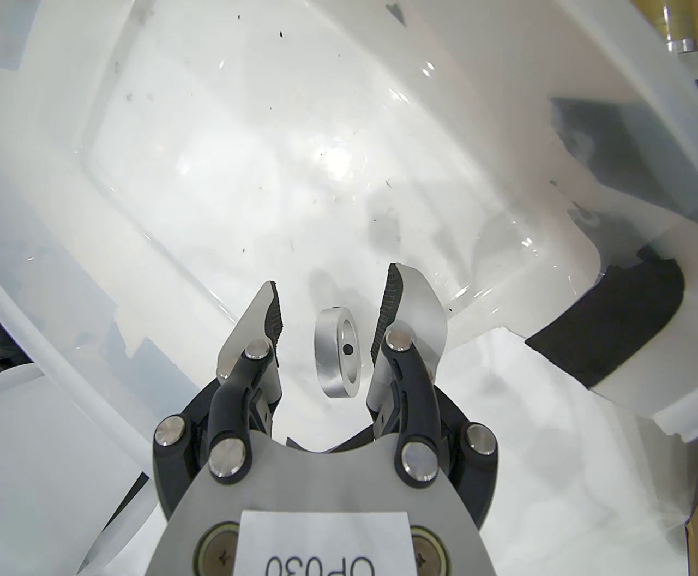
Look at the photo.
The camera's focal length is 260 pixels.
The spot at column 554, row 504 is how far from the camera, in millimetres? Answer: 175 millimetres
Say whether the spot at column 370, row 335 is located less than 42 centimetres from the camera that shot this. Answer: Yep
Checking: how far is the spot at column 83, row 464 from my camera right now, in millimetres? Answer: 247 millimetres
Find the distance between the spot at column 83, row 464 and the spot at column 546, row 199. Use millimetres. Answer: 420 millimetres
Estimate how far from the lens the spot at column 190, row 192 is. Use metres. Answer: 0.176 metres
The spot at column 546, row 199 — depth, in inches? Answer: 4.7 inches
